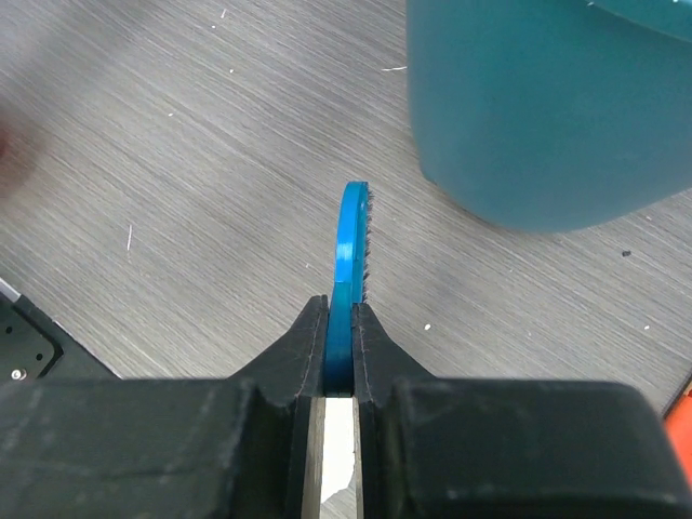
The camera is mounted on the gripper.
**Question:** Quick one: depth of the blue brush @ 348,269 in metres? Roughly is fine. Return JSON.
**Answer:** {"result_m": 0.15}

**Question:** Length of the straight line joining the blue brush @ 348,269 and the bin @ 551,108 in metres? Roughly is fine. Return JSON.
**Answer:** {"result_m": 0.10}

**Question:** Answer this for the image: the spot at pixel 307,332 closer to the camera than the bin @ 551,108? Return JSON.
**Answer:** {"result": true}

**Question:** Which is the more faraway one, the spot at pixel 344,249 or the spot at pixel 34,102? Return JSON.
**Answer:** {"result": "spot at pixel 34,102"}

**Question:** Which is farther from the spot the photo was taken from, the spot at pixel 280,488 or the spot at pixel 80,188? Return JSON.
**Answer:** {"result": "spot at pixel 80,188"}

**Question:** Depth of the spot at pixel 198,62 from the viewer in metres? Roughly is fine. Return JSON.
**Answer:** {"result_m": 0.42}

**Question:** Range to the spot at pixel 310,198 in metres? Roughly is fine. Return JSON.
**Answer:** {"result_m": 0.38}

